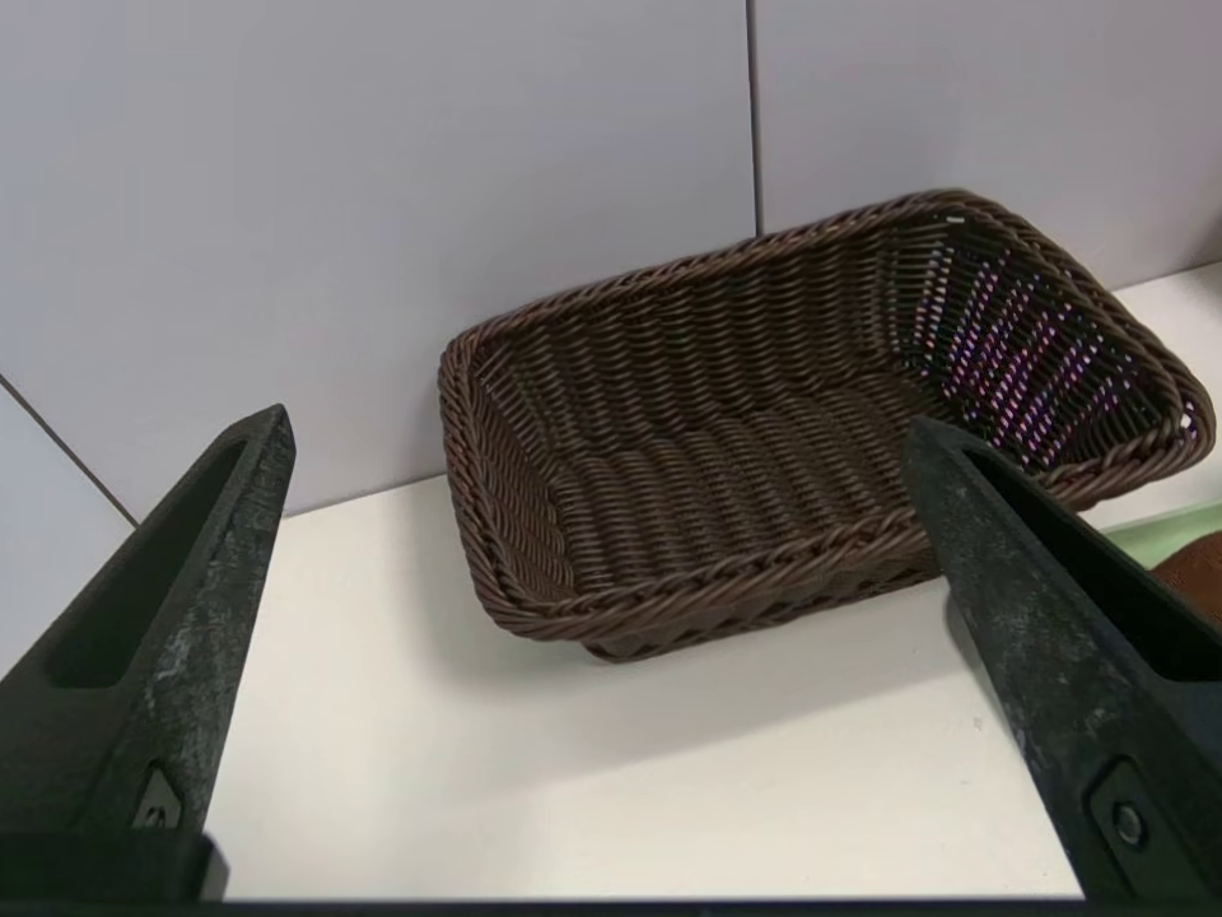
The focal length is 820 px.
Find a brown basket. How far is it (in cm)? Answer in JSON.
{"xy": [682, 403], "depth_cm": 47.4}
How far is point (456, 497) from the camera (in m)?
0.362
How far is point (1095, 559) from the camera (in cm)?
8.7
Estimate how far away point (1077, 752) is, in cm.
8.1
